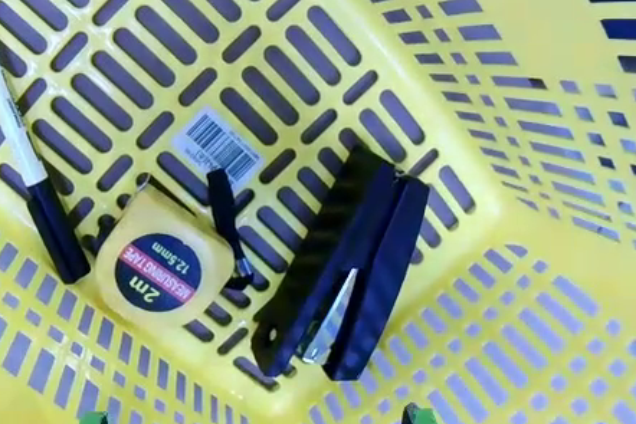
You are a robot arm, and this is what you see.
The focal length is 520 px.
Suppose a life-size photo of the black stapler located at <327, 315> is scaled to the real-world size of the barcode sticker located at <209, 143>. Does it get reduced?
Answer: yes
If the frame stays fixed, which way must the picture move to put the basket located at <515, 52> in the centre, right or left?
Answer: left
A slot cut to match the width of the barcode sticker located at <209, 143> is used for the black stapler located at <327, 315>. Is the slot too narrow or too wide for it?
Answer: too narrow
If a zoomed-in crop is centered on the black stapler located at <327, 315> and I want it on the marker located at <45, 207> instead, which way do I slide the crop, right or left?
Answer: left
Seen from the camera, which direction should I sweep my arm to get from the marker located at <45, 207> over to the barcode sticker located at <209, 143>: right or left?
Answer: right
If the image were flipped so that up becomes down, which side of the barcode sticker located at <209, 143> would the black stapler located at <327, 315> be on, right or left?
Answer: right
